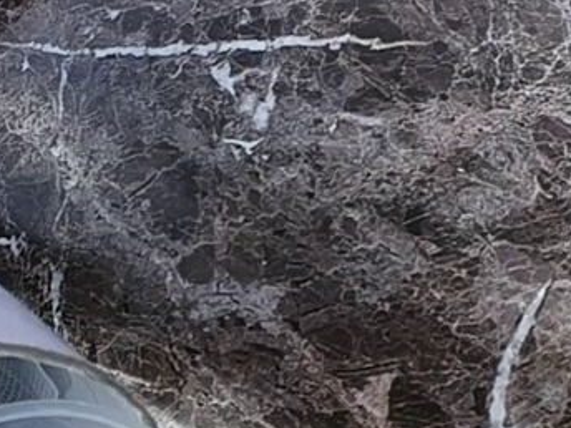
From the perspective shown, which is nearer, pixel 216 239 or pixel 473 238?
pixel 473 238

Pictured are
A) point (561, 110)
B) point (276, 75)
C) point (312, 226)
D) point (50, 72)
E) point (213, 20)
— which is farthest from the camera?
point (50, 72)

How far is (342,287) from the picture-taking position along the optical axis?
189 millimetres

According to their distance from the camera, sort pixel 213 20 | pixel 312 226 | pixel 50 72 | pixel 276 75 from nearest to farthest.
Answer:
pixel 312 226 < pixel 276 75 < pixel 213 20 < pixel 50 72

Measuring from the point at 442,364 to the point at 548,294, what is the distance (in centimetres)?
3.9

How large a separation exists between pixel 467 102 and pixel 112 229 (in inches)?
6.10

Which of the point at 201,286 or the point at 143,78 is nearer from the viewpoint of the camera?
the point at 201,286

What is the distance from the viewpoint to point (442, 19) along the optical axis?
202 mm

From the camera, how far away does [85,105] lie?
0.27m

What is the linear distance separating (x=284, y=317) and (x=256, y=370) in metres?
0.02

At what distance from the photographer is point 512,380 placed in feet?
0.51

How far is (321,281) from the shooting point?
0.19m

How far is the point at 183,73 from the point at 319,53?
0.218 feet

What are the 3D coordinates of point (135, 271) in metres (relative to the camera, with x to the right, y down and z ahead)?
(-0.062, 0.024, 0.228)

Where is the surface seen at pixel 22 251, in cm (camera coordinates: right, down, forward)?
(-13.1, 1.8, 26.3)

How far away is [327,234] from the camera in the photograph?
0.646 feet

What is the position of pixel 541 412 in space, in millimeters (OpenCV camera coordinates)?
(77, 56, 150)

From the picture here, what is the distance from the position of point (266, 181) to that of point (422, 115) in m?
0.06

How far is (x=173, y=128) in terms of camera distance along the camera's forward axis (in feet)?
0.80

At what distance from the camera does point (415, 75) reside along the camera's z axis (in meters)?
0.20

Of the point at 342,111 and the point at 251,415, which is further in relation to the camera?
the point at 342,111

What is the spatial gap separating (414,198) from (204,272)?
8.3cm

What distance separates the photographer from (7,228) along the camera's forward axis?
10.79 inches
